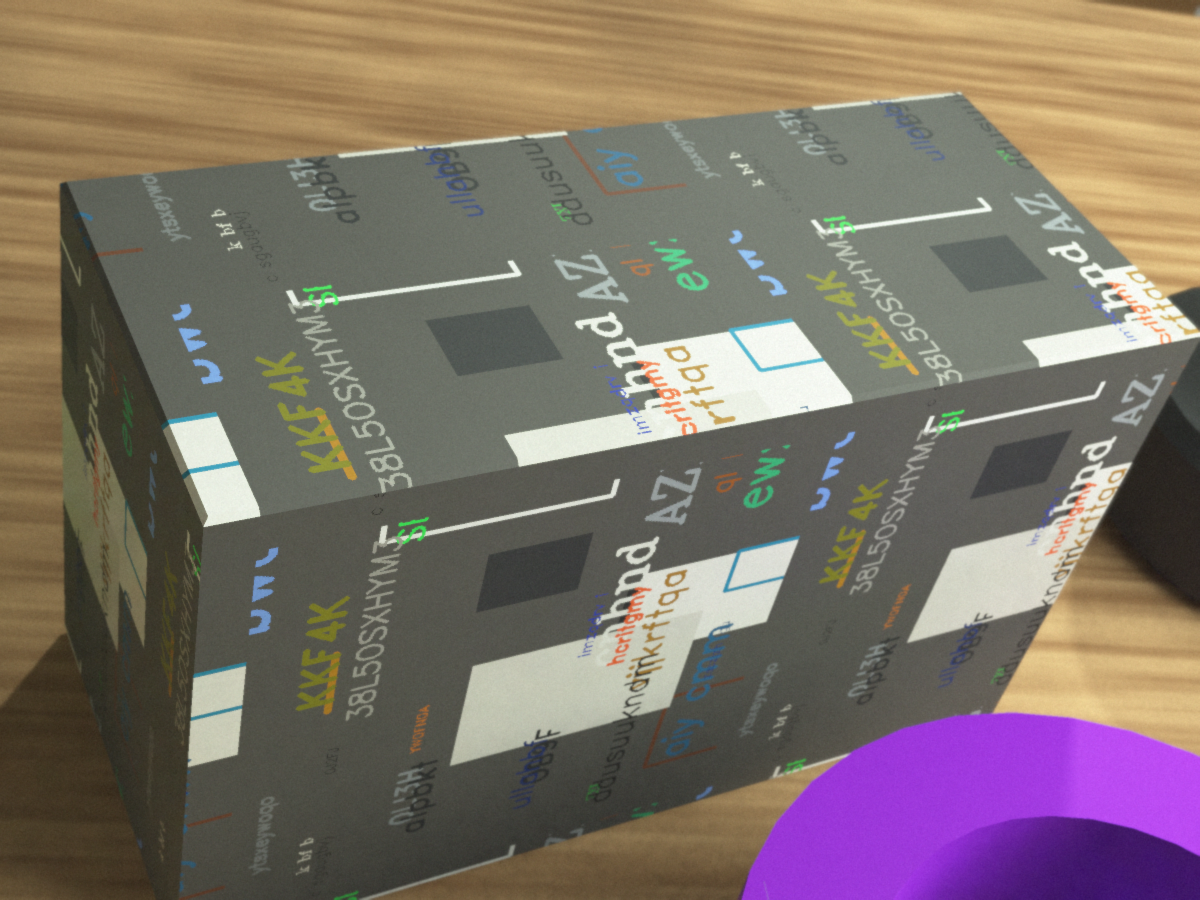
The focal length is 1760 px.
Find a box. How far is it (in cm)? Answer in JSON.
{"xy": [570, 473], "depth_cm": 23.3}
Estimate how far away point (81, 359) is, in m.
0.259
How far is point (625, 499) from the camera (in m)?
0.242
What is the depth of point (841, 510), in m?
0.269
